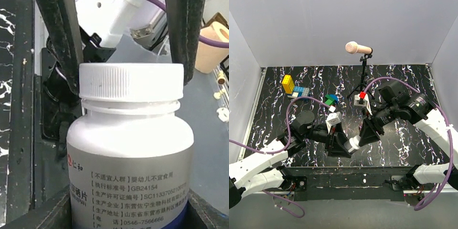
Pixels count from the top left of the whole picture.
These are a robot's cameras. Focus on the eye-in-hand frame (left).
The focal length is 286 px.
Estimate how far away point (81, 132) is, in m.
0.101
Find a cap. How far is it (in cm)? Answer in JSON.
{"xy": [131, 78], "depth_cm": 9.0}
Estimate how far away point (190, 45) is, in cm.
10.3
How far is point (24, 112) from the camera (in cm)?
44.6
